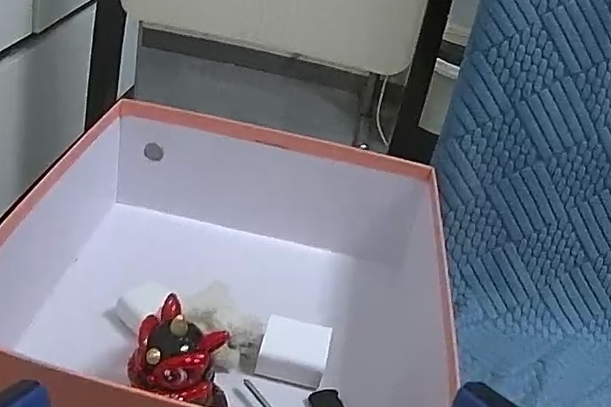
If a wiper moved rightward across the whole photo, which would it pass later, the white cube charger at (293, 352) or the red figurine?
The white cube charger
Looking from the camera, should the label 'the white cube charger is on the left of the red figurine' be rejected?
Yes
